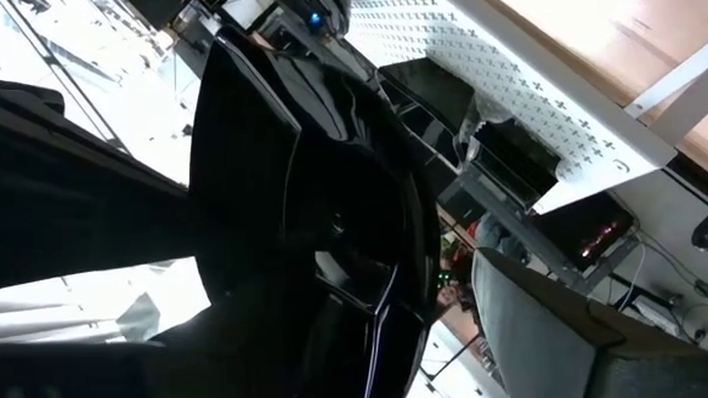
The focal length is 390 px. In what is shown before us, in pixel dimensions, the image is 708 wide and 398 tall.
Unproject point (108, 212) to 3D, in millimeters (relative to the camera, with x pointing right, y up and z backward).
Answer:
(-69, -4, -112)

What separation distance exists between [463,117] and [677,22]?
188 mm

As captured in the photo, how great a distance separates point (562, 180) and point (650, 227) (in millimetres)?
2817

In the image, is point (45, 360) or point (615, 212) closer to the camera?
point (45, 360)

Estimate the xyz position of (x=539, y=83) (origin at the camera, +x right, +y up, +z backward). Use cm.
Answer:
(10.8, 6.7, -22.4)

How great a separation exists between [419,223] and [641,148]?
0.152 m

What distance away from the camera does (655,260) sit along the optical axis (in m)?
2.700

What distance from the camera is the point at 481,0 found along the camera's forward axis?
0.719ft

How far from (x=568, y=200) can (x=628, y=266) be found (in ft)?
11.026

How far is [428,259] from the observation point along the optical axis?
0.115m

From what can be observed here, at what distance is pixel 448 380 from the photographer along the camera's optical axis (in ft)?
10.857

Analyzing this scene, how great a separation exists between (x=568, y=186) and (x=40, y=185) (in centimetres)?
31.3

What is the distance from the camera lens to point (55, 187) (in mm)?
105

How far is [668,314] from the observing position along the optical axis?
293.0cm

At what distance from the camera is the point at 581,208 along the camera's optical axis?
258.5 centimetres

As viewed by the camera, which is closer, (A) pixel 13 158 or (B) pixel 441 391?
(A) pixel 13 158

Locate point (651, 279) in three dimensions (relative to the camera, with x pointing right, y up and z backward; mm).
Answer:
(2328, -632, -2974)

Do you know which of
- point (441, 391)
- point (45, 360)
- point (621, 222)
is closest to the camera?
point (45, 360)

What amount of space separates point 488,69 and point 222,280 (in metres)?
0.217

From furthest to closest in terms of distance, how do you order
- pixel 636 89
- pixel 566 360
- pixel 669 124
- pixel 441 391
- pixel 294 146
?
pixel 441 391 → pixel 636 89 → pixel 669 124 → pixel 294 146 → pixel 566 360

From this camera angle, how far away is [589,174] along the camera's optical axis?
0.838ft

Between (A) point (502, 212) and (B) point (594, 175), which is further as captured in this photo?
(A) point (502, 212)

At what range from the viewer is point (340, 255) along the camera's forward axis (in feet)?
0.446
